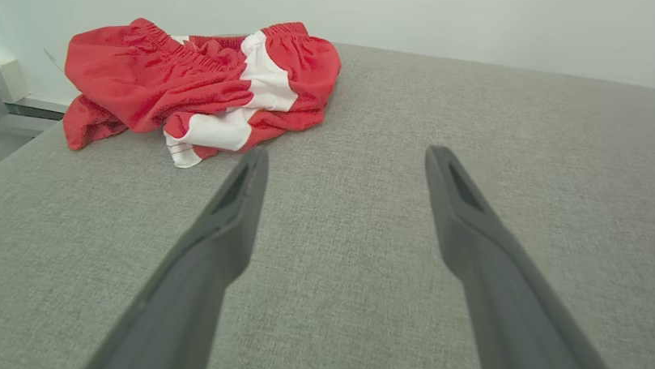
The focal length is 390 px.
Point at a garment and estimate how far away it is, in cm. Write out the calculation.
Location: (228, 91)
Edges: (80, 91), (328, 97)
Span in pixels = sqrt((328 - 80)**2 + (97 - 91)**2) = 248 px
True span ~ 19.0 cm
Distance from the camera = focal length * true span / span in pixels = 390 * 19.0 / 248 = 29.9 cm
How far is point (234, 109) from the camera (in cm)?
29.0
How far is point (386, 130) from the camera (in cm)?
31.4
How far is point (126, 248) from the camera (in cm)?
22.4
